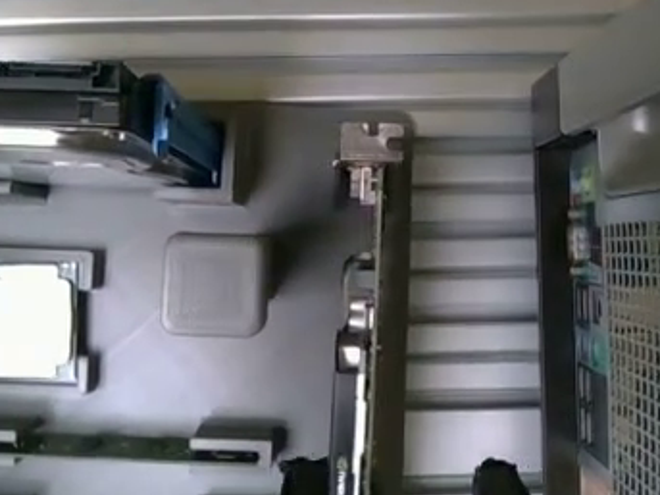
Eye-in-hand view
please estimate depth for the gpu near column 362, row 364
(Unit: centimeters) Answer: I'd say 27.9 centimeters.
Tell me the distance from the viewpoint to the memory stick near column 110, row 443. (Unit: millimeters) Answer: It's about 344 millimeters away.
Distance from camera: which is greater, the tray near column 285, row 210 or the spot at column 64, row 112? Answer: The tray near column 285, row 210 is farther.
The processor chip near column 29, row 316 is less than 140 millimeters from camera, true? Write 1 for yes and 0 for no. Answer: 0
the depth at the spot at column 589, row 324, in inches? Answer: 12.7 inches, roughly.
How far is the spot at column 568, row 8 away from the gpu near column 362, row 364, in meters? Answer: I get 0.205 meters.
